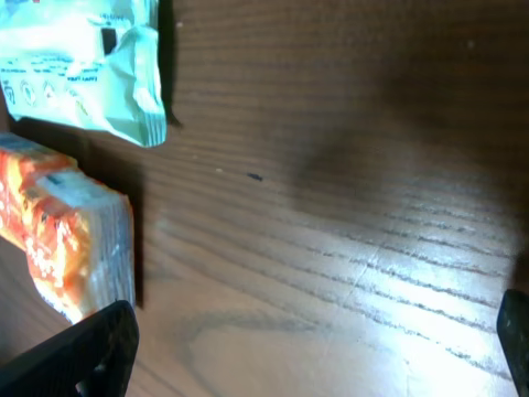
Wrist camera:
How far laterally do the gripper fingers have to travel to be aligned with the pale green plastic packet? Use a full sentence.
Lining my fingers up with the pale green plastic packet takes a sideways move of 9.1 centimeters to the left.
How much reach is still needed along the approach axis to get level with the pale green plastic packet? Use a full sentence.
The fingertips would draw level with the pale green plastic packet after a forward move of 7.4 centimeters.
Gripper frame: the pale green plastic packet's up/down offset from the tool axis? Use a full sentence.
To bring the jaws onto the pale green plastic packet vertically in the wrist view, the gripper should travel 6.6 centimeters up.
